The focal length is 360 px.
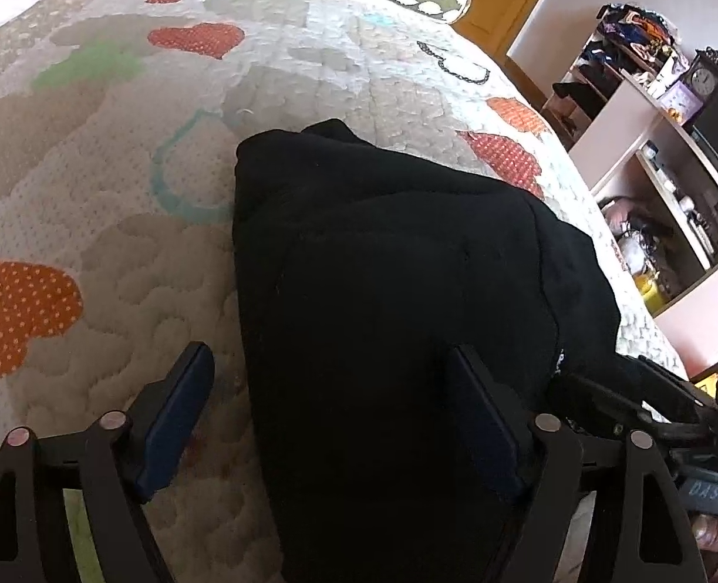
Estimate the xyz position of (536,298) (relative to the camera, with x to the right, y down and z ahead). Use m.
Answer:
(0.081, 0.005, 0.151)

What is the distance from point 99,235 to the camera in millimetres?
128

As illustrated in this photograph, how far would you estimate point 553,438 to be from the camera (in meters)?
0.070

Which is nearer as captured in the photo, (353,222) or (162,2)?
(353,222)

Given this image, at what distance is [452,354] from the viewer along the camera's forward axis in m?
0.112

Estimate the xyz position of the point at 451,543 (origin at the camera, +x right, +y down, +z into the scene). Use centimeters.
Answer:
(3.4, 8.8, 10.0)

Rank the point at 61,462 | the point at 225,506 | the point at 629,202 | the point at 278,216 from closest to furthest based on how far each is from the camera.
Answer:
the point at 61,462, the point at 225,506, the point at 278,216, the point at 629,202

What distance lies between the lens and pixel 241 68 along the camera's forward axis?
0.231 meters

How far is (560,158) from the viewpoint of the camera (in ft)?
1.146

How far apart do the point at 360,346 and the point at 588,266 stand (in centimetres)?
14.2

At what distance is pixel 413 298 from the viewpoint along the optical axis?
12.9 cm

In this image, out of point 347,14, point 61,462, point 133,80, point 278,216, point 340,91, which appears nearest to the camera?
point 61,462

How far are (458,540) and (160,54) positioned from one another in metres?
0.354

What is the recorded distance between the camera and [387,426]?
0.360 feet

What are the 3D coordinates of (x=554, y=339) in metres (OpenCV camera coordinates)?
(0.089, 0.023, 0.147)

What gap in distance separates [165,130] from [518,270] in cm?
20.2

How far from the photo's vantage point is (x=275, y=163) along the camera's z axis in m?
0.147

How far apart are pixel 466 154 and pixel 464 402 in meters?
0.224

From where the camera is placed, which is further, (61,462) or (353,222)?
(353,222)

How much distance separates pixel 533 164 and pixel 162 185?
0.313m

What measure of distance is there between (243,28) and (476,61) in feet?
1.142

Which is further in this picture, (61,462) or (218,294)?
(218,294)

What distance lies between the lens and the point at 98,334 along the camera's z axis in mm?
109
